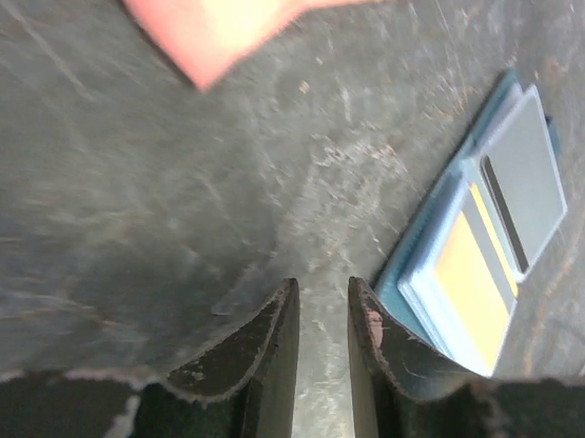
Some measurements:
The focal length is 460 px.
Q: Is the camera more than 40 centimeters away from point 358,124? Return a boolean.
A: false
Q: what is distance of point 347,181 to the camera
Give it in centimetres. Number only.
A: 16.6
Q: Estimate the camera's range to point 296,259. Give it in centimetres. Number only.
A: 15.4
Q: Tell me how far into the scene point 552,124 sits, measured from the camera. Give it in centimetres. Number only.
A: 28.6
Q: From the camera, how far is point 495,63 in centimetres? Number only.
A: 23.0
Q: What's the camera depth reading for point 344,397 in centimetres? Number only.
A: 17.5
Q: Looking at this photo, what's the depth of point 396,252 in centimetres? Number only.
A: 18.5
